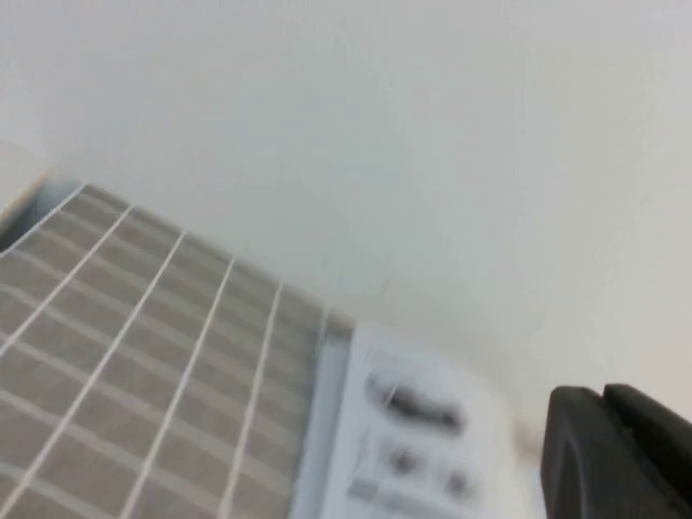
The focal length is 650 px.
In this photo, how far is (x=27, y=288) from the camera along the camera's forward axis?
425mm

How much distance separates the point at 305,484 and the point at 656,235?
15.99 inches

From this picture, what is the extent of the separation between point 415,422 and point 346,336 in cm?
14.6

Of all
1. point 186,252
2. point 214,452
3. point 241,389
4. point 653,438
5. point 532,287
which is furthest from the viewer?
point 532,287

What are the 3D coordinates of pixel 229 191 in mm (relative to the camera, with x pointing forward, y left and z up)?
(587, 101, 69)

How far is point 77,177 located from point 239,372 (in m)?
0.246

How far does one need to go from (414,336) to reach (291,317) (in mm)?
144

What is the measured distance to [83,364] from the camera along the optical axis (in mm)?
393

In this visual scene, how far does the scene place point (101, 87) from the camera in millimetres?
542

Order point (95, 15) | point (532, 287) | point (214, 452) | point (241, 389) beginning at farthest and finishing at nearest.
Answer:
point (532, 287)
point (95, 15)
point (241, 389)
point (214, 452)

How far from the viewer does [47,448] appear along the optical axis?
0.330m

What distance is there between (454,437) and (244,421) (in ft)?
0.525

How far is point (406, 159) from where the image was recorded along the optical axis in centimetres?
57.2

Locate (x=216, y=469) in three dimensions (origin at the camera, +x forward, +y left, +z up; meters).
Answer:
(0.384, 0.073, -0.118)

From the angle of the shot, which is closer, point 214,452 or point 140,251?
point 214,452

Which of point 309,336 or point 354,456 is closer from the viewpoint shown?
point 354,456

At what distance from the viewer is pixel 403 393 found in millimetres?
508

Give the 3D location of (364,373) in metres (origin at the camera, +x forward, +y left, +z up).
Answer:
(0.513, -0.018, -0.083)

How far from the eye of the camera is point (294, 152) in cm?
56.9

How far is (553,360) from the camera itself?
0.678 m

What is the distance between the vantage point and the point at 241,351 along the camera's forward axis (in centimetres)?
49.6

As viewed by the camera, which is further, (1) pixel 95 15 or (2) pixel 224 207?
(2) pixel 224 207

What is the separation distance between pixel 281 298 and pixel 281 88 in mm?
188
